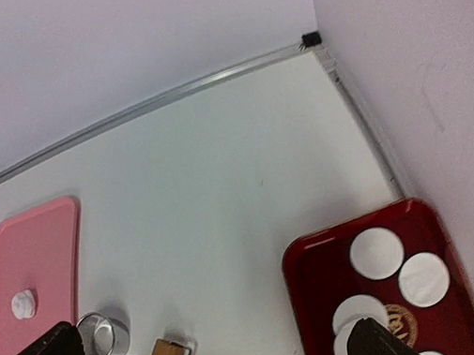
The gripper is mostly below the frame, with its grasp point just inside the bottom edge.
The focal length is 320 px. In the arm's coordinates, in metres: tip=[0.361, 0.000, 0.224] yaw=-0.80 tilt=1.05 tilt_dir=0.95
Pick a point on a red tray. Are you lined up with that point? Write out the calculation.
Red tray: at (322, 278)
Spot straight below the gripper: (294, 350)
Offset right in the image ≈ 0.034 m
Offset up in the image ≈ 0.068 m
Image right, in the arm's axes = (cos(yaw), sin(yaw)) = (cos(-0.80), sin(-0.80)) = (0.697, -0.717)
Image up, in the arm's axes = (-sin(yaw), cos(yaw)) = (0.717, 0.697)
Move = offset right · image right + offset up · image up = 0.034 · (0.697, -0.717) + 0.068 · (0.717, 0.697) = (0.072, 0.023) m
New position = tip + move = (0.361, 0.000) + (0.072, 0.023) = (0.433, 0.023) m
Length of the move = √(0.072² + 0.023²) = 0.076 m
Lined up (within 0.02 m)? 0.076 ≥ 0.02, so no
